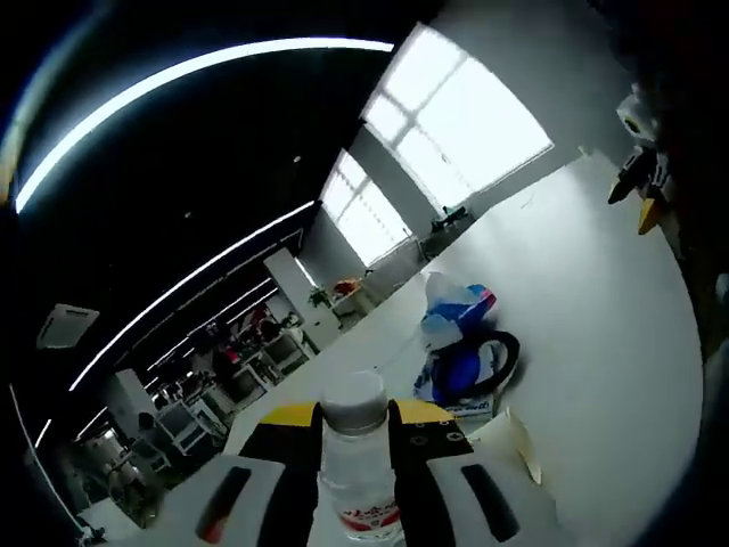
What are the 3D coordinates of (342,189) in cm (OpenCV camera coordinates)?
(-33.2, -171.5, 390.9)

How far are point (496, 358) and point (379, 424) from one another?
253 mm

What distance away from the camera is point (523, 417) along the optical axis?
0.178 metres

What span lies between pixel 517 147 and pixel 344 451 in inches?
94.59

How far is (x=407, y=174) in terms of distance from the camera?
270.2 centimetres

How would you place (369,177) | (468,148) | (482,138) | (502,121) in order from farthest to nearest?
(369,177) > (468,148) > (482,138) > (502,121)

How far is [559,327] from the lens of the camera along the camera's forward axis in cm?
24.1

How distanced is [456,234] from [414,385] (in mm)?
2310

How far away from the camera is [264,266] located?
5.222 meters

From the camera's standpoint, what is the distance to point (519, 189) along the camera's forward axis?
5.701ft

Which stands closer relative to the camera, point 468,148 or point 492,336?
point 492,336

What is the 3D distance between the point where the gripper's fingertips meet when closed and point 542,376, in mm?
228

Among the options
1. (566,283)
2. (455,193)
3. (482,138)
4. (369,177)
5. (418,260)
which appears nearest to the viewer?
(566,283)

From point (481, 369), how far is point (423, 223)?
9.634 ft

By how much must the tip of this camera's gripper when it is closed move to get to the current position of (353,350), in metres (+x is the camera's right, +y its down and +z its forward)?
(-0.024, 0.159, 0.683)

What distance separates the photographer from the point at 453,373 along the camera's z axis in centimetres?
30.5

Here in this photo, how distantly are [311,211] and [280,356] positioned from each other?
3.358 metres

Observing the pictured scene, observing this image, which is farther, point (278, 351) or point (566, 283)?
point (278, 351)

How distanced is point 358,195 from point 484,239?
307.1 centimetres

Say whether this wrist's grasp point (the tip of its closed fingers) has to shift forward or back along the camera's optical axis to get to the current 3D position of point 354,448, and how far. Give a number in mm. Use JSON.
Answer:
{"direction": "back", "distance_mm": 27}

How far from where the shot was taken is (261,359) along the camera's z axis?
98.26 inches

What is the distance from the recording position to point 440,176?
7.989 feet

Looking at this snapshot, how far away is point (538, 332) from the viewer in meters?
0.272

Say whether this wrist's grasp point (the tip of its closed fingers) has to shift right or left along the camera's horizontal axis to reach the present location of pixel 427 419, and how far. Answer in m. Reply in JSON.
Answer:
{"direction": "right", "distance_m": 0.030}

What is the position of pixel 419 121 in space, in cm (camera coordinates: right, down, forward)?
(64.4, -185.3, 213.4)

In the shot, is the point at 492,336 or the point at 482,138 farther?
the point at 482,138

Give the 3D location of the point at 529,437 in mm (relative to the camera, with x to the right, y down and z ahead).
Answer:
(157, 138, 152)
